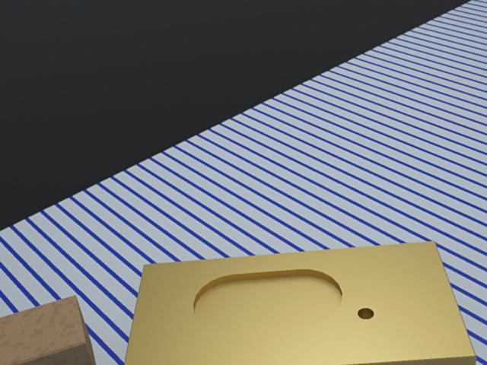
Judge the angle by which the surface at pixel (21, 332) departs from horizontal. 0 deg
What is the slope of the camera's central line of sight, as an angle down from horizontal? 33 deg
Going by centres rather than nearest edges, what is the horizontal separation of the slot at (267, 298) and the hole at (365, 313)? 4.4 cm
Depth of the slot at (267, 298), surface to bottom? 0.4 cm
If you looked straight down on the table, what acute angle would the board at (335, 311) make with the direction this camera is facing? 85 deg
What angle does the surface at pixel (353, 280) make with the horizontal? 0 deg
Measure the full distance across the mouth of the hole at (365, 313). 0.7 cm
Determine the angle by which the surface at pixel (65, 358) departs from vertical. 0 deg
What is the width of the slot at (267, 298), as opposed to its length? 3.7 cm
